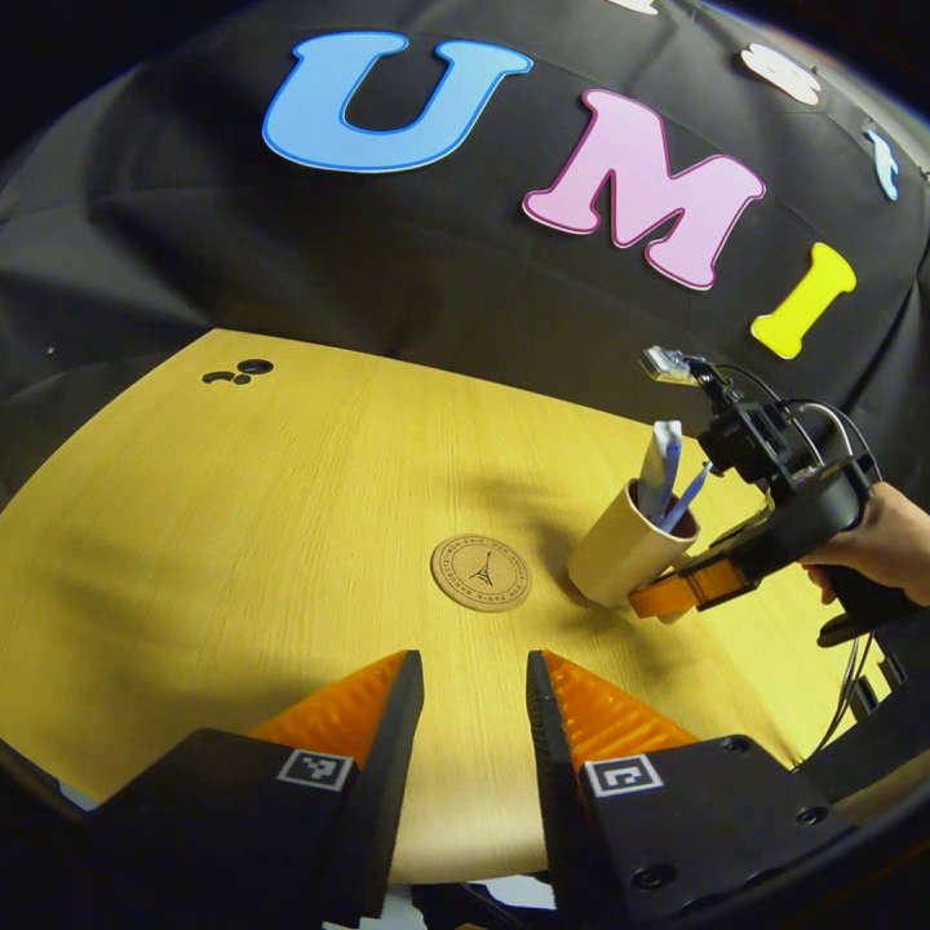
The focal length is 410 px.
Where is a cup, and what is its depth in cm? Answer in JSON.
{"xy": [625, 550], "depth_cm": 30.4}
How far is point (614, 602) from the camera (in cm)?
32.9
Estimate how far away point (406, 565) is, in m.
0.318
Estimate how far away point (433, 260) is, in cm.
52.4
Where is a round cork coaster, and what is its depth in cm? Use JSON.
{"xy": [482, 576], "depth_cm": 32.8}
